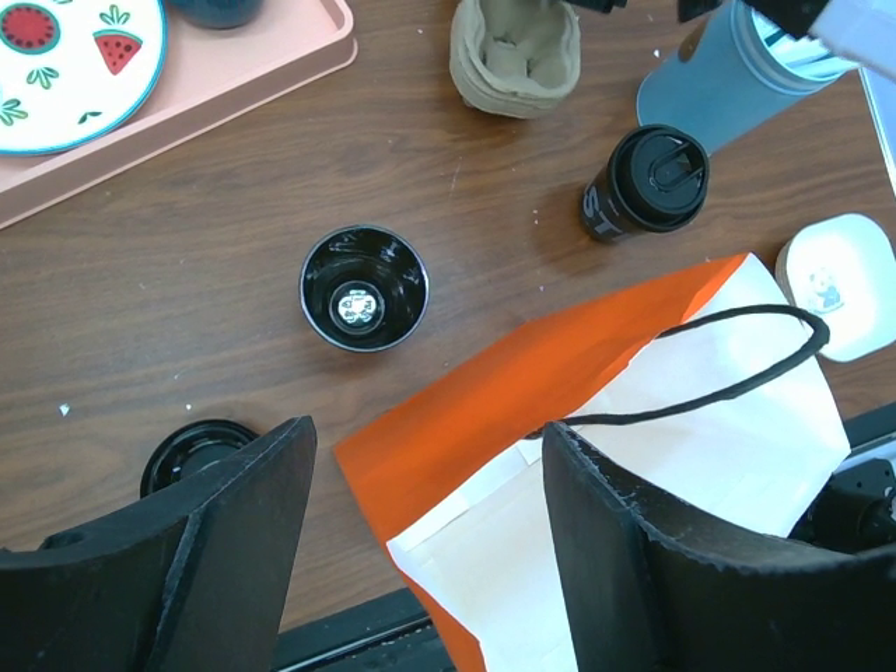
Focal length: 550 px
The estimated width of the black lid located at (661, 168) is 7.7 cm.
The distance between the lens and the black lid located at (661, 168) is 43.5 cm.
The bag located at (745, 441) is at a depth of 25.2 cm.
